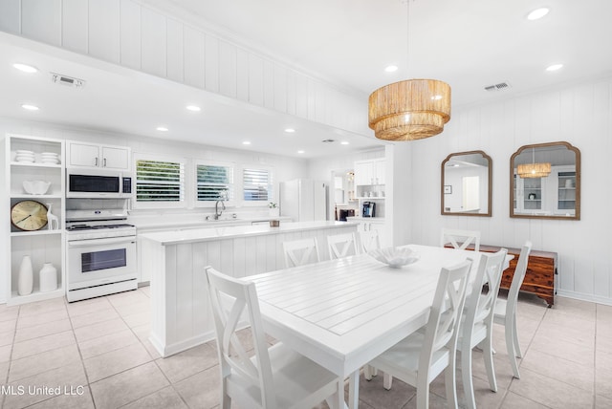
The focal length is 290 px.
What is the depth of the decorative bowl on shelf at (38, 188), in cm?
394.7
